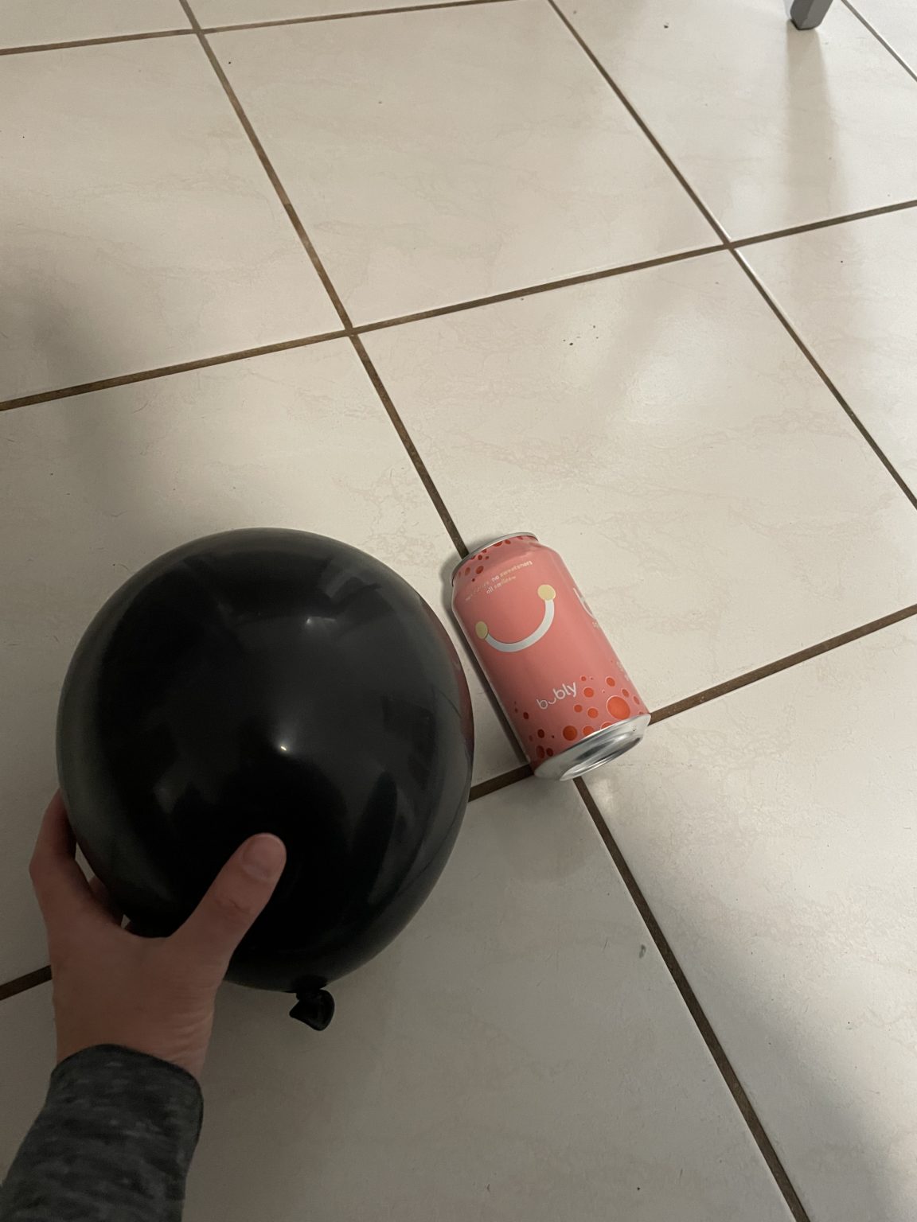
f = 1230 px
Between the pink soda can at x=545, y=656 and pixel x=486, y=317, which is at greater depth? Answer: pixel x=486, y=317
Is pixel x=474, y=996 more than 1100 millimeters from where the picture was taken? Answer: Nope.
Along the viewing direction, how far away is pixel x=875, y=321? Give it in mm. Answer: 849
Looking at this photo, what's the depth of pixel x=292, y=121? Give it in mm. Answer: 838
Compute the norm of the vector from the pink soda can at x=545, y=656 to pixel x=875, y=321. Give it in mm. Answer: 404
